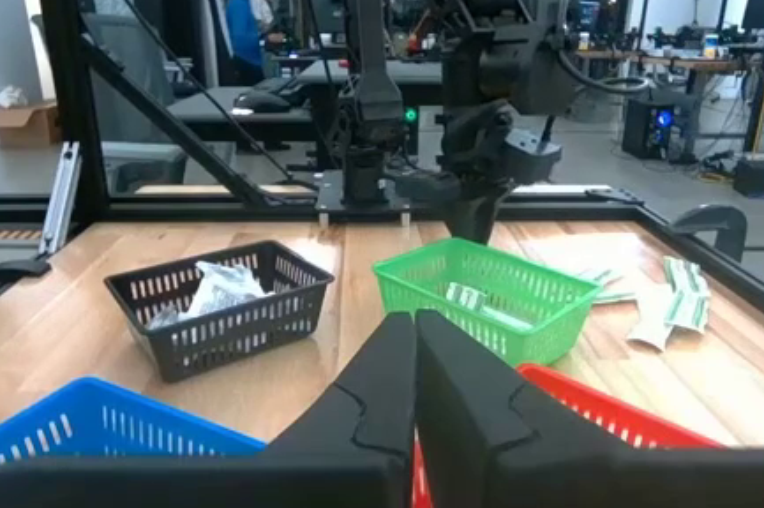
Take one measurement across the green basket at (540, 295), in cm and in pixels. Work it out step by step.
Actual size ≈ 17.0 cm
Opposite edges: (375, 264), (579, 332)
Apparent size = √((579 - 375)² + (332 - 264)²) = 215 px
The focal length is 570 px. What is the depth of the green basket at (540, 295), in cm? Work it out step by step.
Distance = focal length × actual size / apparent size = 570 × 17.0 / 215 = 45.1 cm
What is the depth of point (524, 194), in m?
0.81
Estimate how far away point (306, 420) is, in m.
0.07
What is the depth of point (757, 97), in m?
3.44
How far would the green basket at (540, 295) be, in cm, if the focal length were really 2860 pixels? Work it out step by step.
Distance = focal length × actual size / apparent size = 2860 × 17.0 / 215 = 226.1 cm
